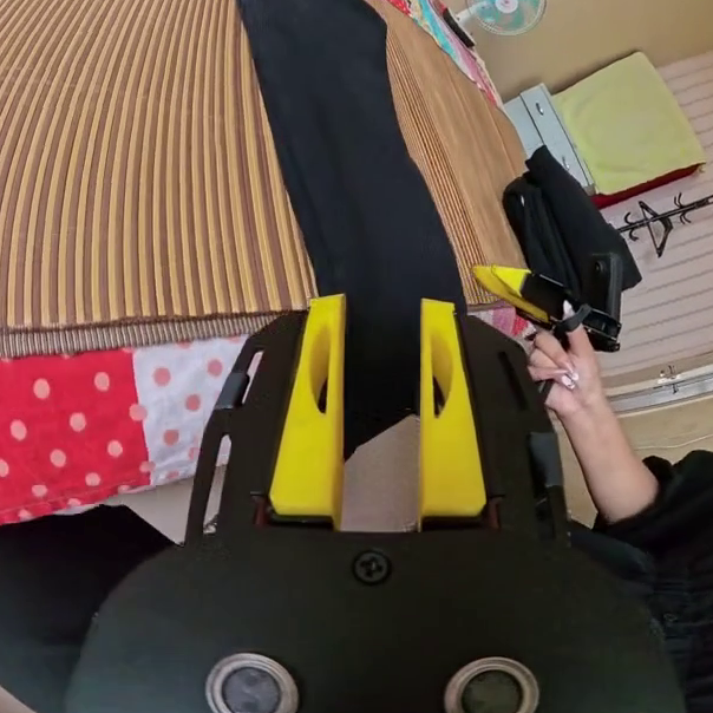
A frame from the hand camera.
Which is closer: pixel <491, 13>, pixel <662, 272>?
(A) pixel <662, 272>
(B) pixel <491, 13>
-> (B) pixel <491, 13>
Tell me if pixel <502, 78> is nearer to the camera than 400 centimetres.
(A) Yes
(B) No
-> (A) Yes
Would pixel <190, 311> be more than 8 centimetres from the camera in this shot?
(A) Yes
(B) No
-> (A) Yes
